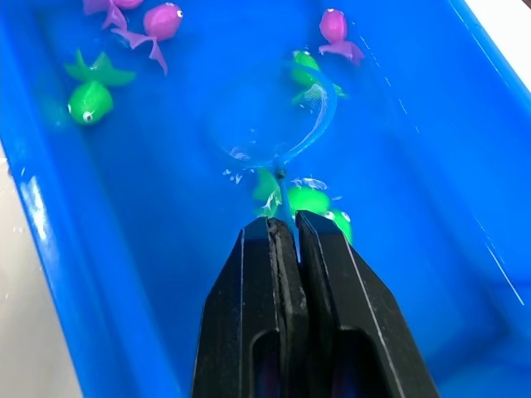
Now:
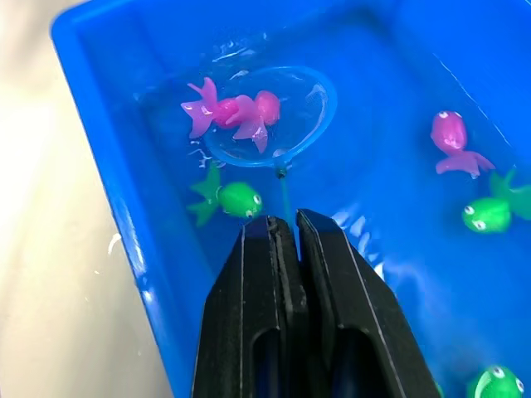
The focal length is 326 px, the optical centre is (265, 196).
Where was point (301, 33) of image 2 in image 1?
out of view
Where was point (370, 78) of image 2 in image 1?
[288, 20]
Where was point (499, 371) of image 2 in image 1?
hidden
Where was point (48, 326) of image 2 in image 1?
out of view
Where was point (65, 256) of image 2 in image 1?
out of view
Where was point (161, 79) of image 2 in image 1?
out of view
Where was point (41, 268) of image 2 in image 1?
out of view
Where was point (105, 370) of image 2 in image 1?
out of view
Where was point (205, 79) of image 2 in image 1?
out of view
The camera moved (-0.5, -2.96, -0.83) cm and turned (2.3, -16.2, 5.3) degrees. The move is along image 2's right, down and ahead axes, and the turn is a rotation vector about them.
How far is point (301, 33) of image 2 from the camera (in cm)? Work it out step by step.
Same point in image 1: out of view, so can't triangulate
Estimated depth ~ 20.5 cm
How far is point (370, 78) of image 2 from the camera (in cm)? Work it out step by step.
Same point in image 1: (288, 20)
Lens distortion: small
With the camera's turn undone = (288, 20) rotated by (-2.3, 16.2, -5.3) degrees = (367, 22)
Shift in y = 22 - 78 = -56 px
Pixels from centre = 22 - 196 = -174 px
Depth = (focal length * move down - pixels from centre * move ahead) / shift = (326 * (-2.96) - (-174) * (-0.83)) / (-56) = (-964.96 - 144.42) / (-56) = -1109.38 / (-56) = 19.8 cm
